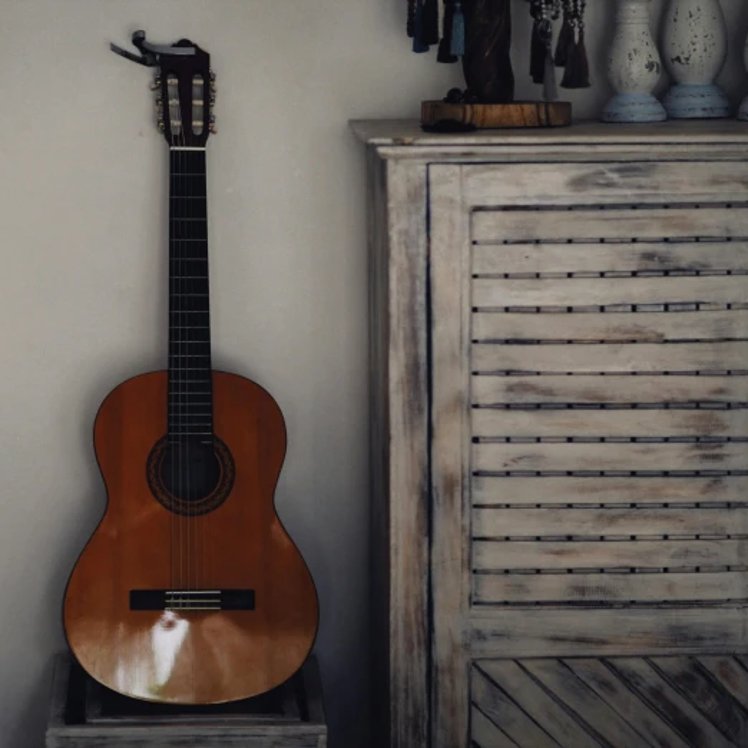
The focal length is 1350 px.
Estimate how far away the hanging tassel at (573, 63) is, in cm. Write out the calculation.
Endpoints: (574, 29), (574, 89)
True span ≈ 11.3 cm
Apparent span = 89 − 29 = 60 px
Distance from the camera = focal length × true span ÷ apparent span = 1350 × 11.3 ÷ 60 = 254.3 cm
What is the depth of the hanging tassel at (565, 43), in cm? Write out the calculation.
Endpoints: (571, 19), (557, 66)
True span ≈ 9.4 cm
Apparent span = √((571 − 557)² + (66 − 19)²) = 49 px
Distance from the camera = focal length × true span ÷ apparent span = 1350 × 9.4 ÷ 49 = 259.0 cm
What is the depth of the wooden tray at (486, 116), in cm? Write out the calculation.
Endpoints: (420, 115), (571, 115)
True span ≈ 27.8 cm
Apparent span = 571 − 420 = 151 px
Distance from the camera = focal length × true span ÷ apparent span = 1350 × 27.8 ÷ 151 = 248.5 cm
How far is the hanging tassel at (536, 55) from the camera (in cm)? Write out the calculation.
Endpoints: (539, 21), (538, 83)
True span ≈ 12.1 cm
Apparent span = √((539 − 538)² + (83 − 21)²) = 62 px
Distance from the camera = focal length × true span ÷ apparent span = 1350 × 12.1 ÷ 62 = 263.5 cm
